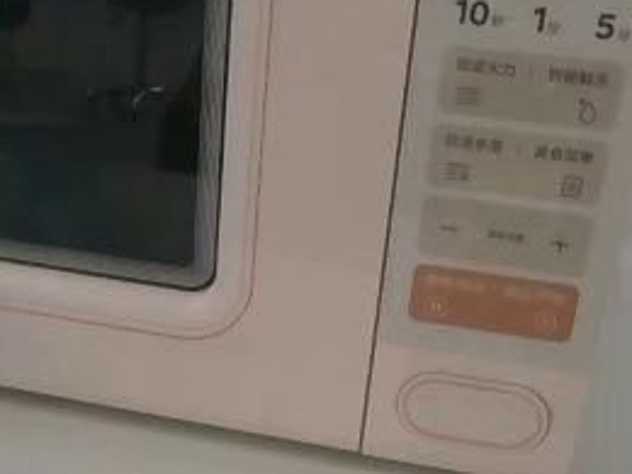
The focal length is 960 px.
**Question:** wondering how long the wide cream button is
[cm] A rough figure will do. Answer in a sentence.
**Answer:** I'd put the wide cream button at 6cm.

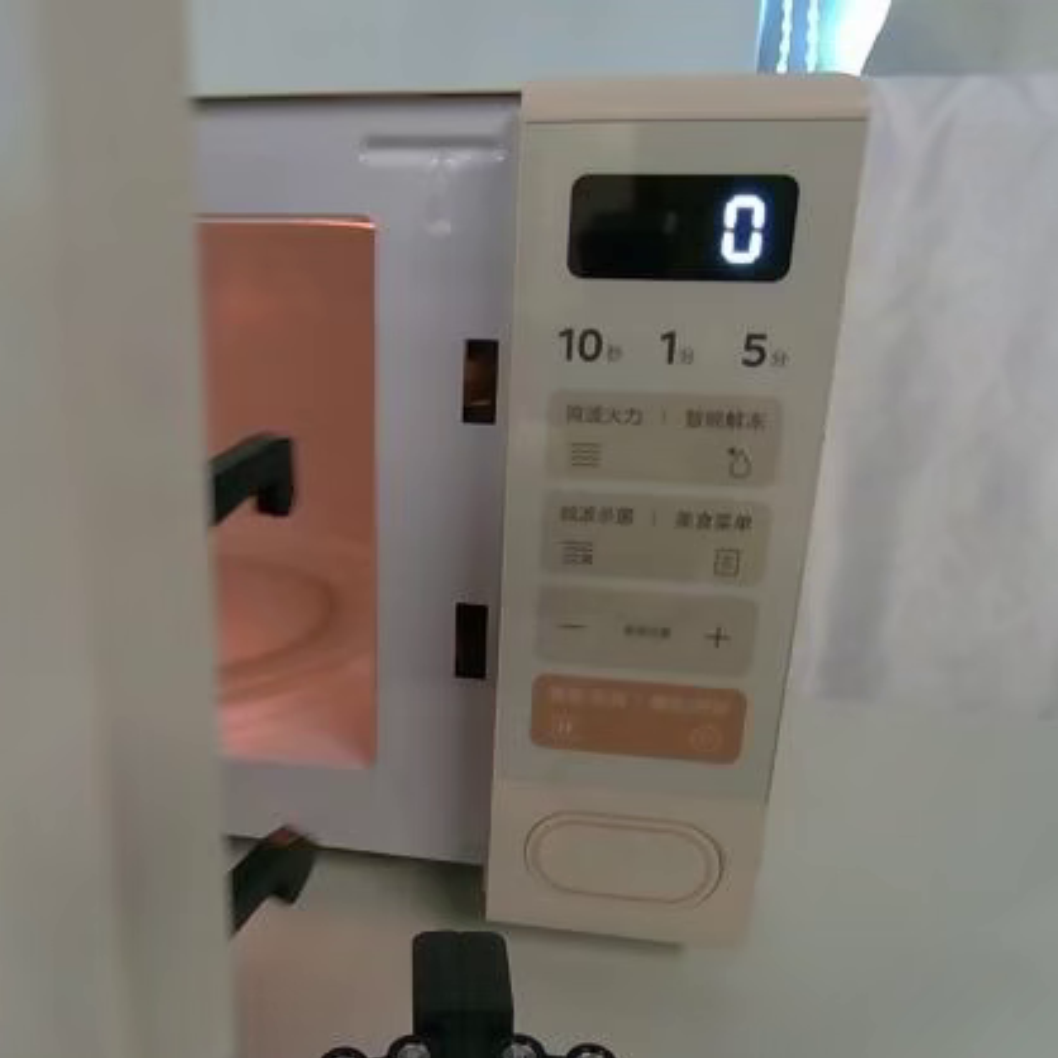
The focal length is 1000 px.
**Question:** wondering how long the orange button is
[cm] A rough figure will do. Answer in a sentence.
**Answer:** I'd put the orange button at 6cm.

